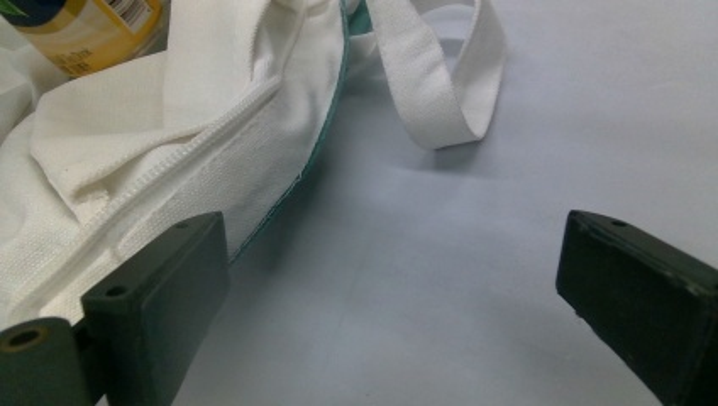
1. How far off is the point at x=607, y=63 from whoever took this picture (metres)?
approx. 0.168 metres
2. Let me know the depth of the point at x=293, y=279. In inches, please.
approx. 6.1 inches
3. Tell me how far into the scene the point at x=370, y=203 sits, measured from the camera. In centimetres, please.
approx. 16.4 centimetres
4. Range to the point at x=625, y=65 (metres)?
approx. 0.165 metres
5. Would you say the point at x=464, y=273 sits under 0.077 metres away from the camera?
nope
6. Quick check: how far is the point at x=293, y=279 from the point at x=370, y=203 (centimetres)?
approx. 4.6 centimetres
